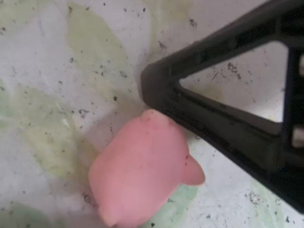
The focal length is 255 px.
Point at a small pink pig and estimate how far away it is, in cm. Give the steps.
Position in the image: (139, 171)
Edge pixels: (94, 200), (186, 138)
Size in pixels = √((186 - 94)² + (200 - 138)²) = 111 px
Real size ≈ 4.8 cm
Distance = focal length · real size / size in pixels = 255 · 4.8 / 111 = 11.0 cm
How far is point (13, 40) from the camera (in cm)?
9.8
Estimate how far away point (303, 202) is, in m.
0.08
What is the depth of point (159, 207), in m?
0.11
